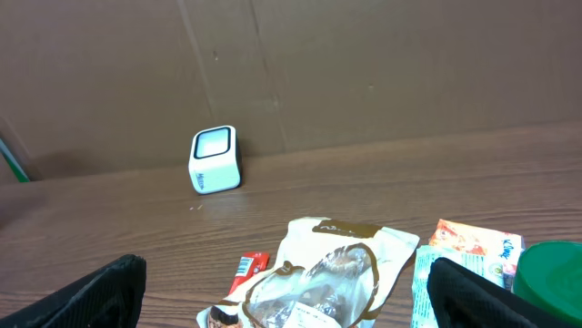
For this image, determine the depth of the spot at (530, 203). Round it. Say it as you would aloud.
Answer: Thirty-six centimetres
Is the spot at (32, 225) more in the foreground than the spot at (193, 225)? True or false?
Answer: False
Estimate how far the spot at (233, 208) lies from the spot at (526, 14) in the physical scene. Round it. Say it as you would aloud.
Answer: Fifty-six centimetres
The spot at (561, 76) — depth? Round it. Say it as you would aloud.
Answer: Forty-nine centimetres
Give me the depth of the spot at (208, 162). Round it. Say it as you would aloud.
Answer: Fifty-three centimetres
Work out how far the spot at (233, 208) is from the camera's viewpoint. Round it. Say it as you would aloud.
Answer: Forty-nine centimetres
